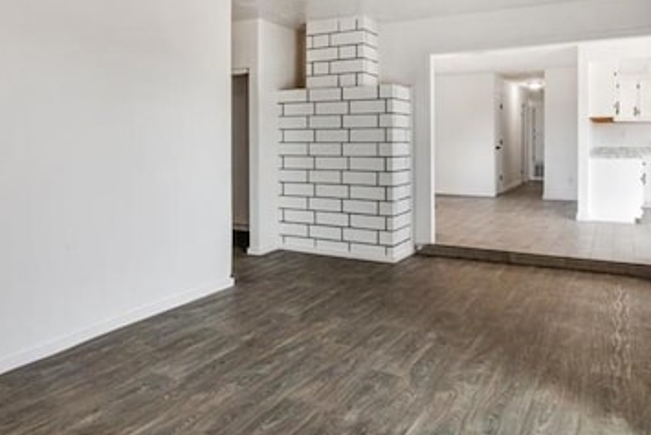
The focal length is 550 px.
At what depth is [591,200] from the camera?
8006mm

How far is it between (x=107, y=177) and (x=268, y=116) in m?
2.70

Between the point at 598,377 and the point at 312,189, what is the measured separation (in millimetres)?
3472

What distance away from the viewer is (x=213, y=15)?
167 inches

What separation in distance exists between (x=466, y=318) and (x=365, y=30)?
3.16 m

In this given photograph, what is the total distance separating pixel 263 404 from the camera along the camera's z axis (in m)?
2.68

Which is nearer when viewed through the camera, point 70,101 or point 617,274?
point 70,101

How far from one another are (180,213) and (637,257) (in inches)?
172

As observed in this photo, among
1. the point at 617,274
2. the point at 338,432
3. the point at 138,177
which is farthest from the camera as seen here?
the point at 617,274

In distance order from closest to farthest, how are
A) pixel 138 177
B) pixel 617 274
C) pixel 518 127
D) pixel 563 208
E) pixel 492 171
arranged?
pixel 138 177 < pixel 617 274 < pixel 563 208 < pixel 492 171 < pixel 518 127

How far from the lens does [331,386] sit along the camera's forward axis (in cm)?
288

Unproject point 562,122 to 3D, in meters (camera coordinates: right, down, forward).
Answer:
(4.23, -1.76, 10.14)

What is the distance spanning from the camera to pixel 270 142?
5952mm

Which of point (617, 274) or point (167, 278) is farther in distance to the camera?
point (617, 274)

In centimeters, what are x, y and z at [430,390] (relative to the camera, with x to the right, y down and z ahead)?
(50, 84, 286)

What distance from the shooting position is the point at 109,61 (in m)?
3.36

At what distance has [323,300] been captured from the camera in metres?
4.36

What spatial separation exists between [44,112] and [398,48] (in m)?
3.92

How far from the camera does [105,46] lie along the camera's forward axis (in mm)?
3319

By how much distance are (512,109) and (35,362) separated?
460 inches

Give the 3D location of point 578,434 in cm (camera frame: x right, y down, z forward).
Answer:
(105, 90, 250)

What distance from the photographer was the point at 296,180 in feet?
19.8

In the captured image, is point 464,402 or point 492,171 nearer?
point 464,402
